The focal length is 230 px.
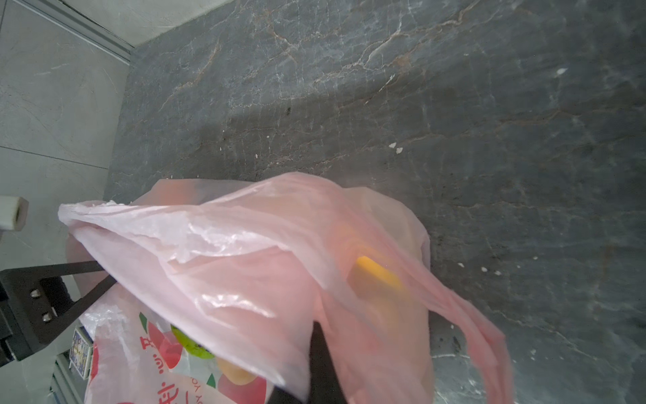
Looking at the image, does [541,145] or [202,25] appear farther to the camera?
[202,25]

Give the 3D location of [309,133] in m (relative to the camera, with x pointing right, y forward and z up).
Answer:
(0.001, 0.248, 0.070)

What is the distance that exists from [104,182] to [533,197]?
81.5cm

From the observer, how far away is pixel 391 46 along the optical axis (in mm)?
211

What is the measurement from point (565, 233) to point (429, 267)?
8.1 centimetres

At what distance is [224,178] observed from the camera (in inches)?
12.18

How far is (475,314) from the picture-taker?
0.158m

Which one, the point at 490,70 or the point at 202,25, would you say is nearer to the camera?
the point at 490,70

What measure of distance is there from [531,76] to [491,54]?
31 mm

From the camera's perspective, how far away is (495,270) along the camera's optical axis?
0.156 m

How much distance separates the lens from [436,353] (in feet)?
0.548

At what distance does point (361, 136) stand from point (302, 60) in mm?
122

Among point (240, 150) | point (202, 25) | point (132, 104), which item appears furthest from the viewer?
point (132, 104)

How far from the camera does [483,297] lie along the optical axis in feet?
0.516

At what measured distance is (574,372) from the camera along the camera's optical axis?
0.133 m

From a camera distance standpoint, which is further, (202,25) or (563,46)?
(202,25)

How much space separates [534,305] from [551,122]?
113mm

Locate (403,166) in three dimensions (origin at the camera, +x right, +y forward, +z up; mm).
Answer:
(81, 194, 29)

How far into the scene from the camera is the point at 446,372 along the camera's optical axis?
6.42 inches

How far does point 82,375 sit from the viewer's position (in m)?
0.430

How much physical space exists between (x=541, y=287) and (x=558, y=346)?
0.105 feet

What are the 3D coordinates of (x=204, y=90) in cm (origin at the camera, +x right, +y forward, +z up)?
(-16.7, 36.1, 16.6)

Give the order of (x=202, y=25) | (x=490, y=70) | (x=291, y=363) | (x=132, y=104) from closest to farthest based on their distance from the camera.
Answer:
(x=291, y=363)
(x=490, y=70)
(x=202, y=25)
(x=132, y=104)
